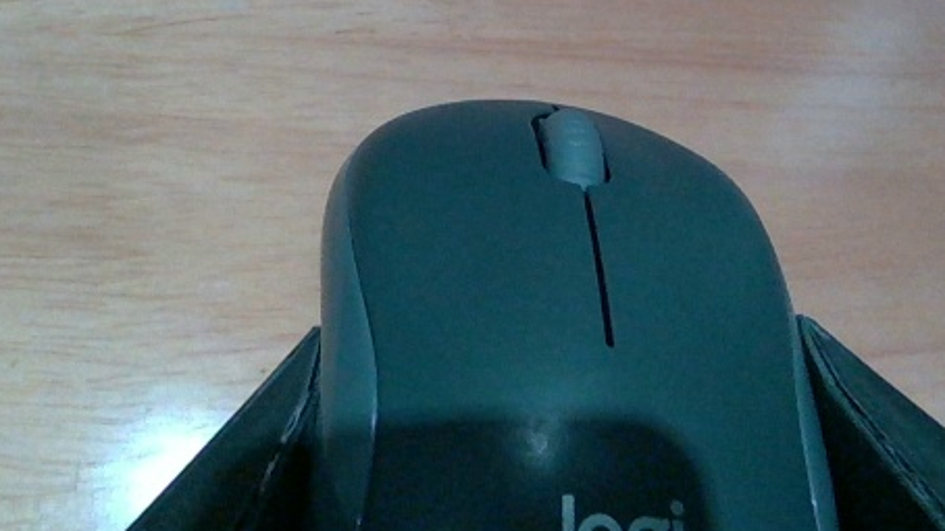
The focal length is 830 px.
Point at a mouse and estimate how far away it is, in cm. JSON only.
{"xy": [571, 465], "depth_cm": 7.4}
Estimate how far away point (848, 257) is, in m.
0.154
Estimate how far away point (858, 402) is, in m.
0.084
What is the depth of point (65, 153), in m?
0.132
